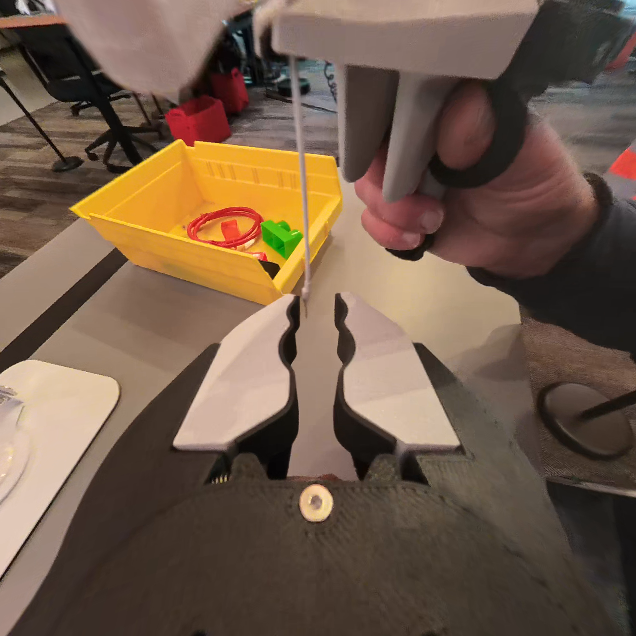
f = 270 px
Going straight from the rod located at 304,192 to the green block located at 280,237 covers 225 mm.
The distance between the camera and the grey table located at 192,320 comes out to 352 mm.
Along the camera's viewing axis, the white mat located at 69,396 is 298 mm out.
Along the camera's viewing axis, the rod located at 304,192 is 164 mm out.
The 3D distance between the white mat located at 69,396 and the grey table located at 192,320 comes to 151 mm.
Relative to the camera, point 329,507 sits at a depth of 49 mm.
